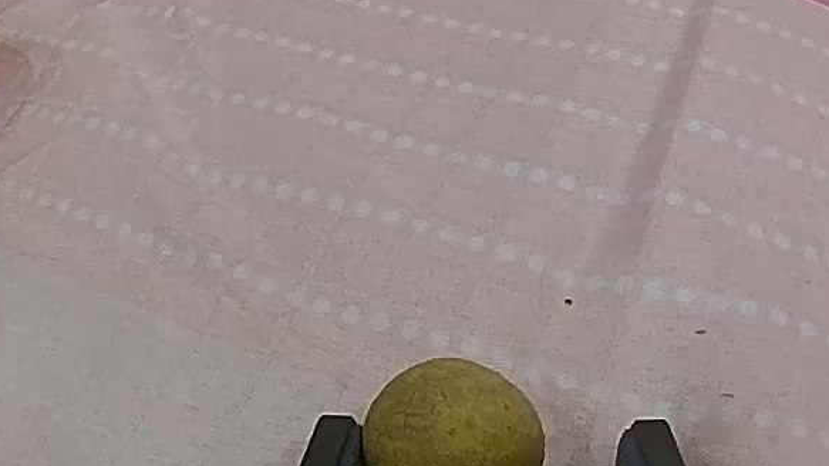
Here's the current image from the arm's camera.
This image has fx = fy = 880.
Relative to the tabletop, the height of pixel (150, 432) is 0.0 cm.
